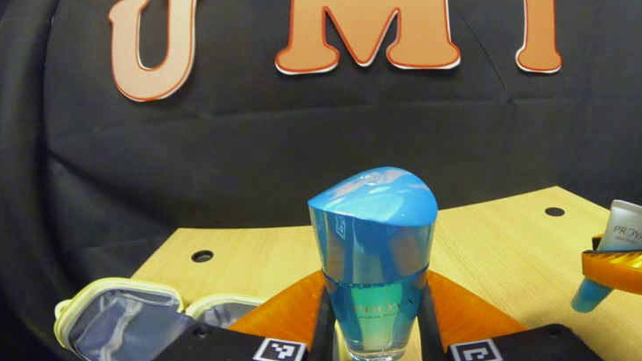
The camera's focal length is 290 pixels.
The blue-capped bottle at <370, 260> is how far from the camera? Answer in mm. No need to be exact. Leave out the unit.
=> 98
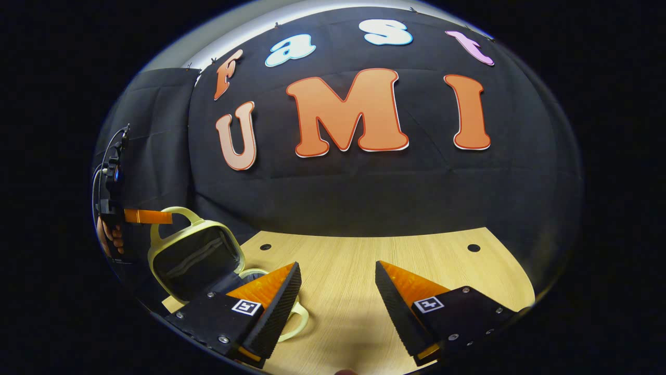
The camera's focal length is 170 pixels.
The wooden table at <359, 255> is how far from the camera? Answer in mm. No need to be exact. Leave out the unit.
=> 533
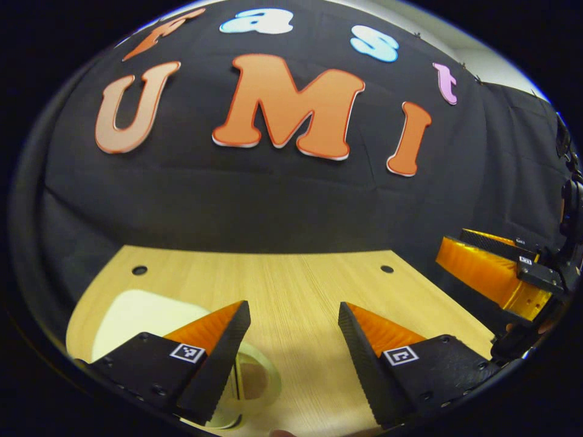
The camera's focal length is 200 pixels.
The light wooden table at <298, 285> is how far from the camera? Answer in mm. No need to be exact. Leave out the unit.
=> 535
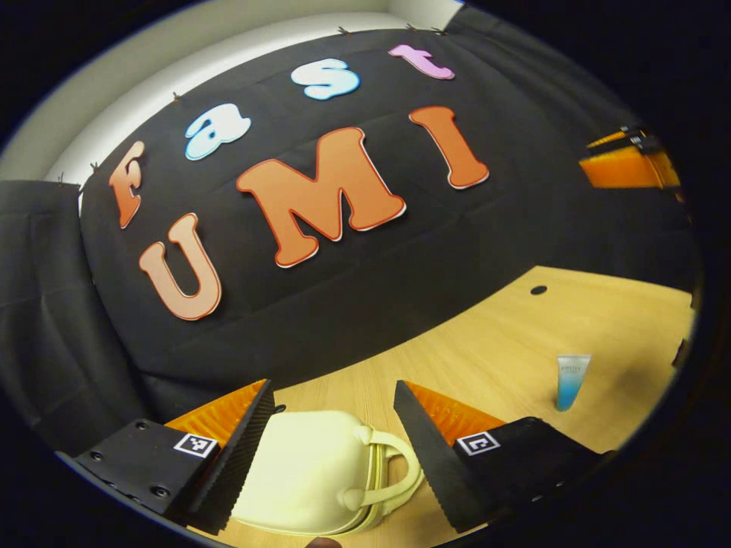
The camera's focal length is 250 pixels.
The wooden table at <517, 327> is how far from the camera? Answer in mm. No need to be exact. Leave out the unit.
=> 512
